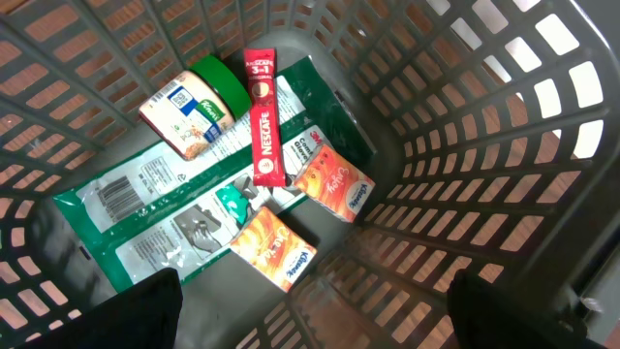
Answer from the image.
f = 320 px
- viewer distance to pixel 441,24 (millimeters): 239
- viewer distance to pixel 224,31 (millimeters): 297
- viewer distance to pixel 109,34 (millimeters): 207
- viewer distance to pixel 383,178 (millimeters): 370
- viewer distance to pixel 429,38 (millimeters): 254
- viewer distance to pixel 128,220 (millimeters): 304
